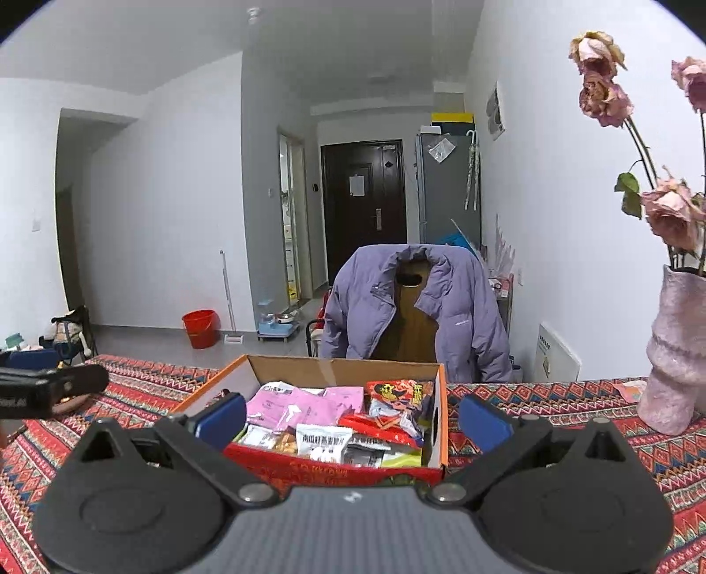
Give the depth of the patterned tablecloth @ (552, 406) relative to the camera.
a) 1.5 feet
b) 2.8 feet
a) 1.5 feet
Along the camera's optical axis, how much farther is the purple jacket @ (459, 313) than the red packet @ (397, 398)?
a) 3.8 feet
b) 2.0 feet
b) 2.0 feet
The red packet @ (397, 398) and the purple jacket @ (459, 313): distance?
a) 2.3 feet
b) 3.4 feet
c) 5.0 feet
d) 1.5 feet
a) 2.3 feet
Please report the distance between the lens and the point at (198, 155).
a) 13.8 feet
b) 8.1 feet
b) 8.1 feet
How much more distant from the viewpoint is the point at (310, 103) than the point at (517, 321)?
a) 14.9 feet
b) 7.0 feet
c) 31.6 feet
b) 7.0 feet
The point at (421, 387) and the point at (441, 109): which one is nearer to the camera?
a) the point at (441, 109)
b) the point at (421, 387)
b) the point at (421, 387)
